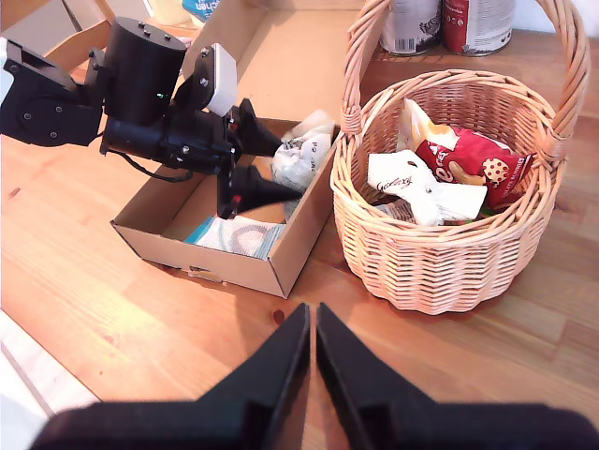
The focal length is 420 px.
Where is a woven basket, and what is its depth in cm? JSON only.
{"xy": [433, 269], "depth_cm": 32.0}
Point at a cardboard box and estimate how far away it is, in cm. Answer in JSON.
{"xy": [287, 47], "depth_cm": 58.2}
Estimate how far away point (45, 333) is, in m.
0.457
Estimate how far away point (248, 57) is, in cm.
58.6
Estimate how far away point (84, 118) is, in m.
0.347
